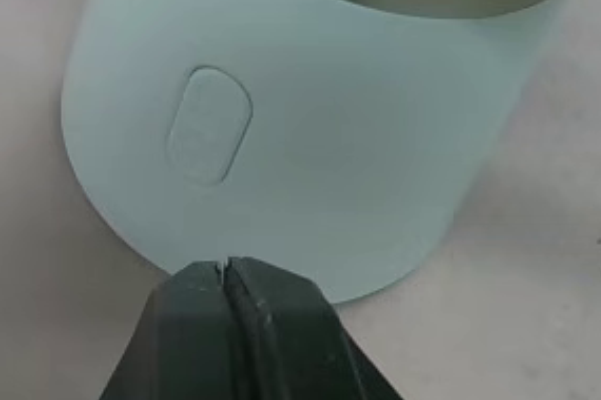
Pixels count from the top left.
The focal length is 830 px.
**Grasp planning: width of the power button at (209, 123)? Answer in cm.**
1.0 cm

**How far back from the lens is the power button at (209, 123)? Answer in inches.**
4.7 in

